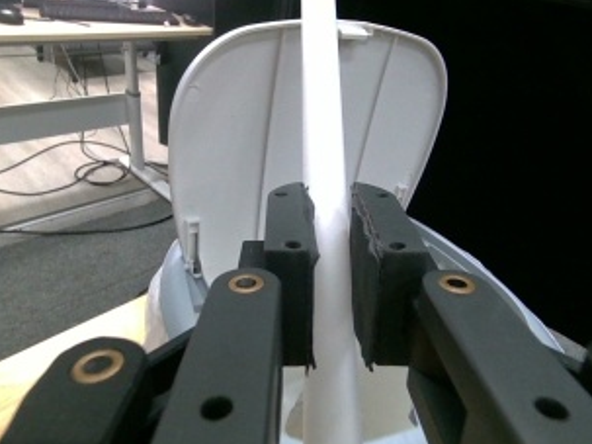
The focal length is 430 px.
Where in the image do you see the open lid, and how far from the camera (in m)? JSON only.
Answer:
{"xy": [229, 147], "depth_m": 0.207}

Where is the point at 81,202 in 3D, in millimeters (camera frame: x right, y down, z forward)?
(-912, -83, 1808)

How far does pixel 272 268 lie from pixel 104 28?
155.9cm

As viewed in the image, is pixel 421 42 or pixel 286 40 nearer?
pixel 286 40

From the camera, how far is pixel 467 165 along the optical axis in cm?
107.7

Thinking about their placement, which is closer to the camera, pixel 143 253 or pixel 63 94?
pixel 143 253

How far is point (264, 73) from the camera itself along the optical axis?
198 mm

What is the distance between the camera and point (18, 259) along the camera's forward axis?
4.809 ft

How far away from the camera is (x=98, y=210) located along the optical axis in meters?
1.78

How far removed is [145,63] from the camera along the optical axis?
2980 millimetres

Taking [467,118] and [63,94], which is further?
[63,94]

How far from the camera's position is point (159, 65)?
1.90 meters

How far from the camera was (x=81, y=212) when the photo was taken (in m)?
1.75

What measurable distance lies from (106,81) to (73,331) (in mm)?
2561

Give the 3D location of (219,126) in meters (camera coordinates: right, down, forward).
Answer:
(-0.035, -0.045, 0.199)

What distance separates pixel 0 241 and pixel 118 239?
1.292 ft

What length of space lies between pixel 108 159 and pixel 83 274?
87.4 centimetres

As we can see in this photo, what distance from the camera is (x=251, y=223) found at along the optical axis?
23.8cm

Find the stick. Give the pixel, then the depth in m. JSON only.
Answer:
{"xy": [323, 188], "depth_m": 0.116}
